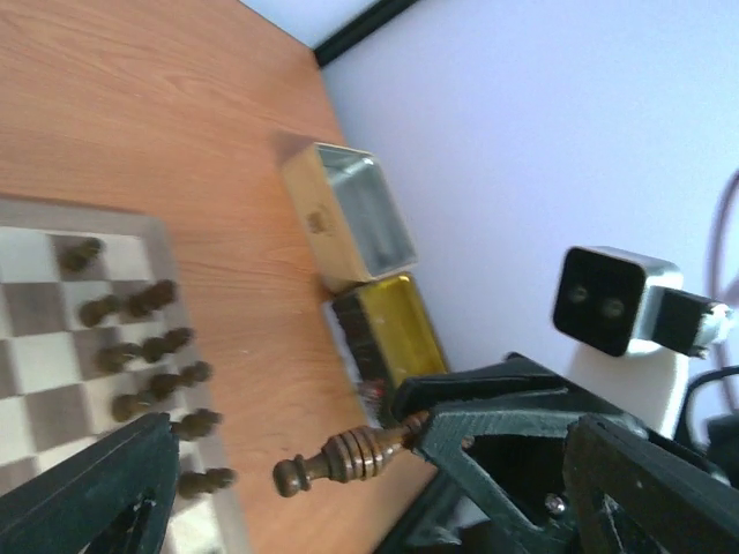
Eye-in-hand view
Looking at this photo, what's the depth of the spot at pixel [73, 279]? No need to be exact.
Along the camera's viewing axis, the spot at pixel [73, 279] is 0.27 meters out.

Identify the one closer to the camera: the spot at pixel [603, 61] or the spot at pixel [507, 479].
Of the spot at pixel [603, 61] and the spot at pixel [507, 479], the camera is closer to the spot at pixel [507, 479].

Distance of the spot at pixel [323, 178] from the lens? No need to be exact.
The camera is separated from the spot at pixel [323, 178] by 0.53 meters.

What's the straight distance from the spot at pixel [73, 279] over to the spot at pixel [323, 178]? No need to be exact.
The estimated distance from the spot at pixel [323, 178] to the spot at pixel [73, 279] is 0.31 meters.

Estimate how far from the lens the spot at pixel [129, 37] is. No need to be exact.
The spot at pixel [129, 37] is at a depth of 0.42 meters.

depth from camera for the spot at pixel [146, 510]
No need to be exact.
The camera depth at the spot at pixel [146, 510] is 0.08 meters.

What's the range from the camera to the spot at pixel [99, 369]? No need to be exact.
Seen from the camera, the spot at pixel [99, 369] lies at a depth of 0.27 meters.

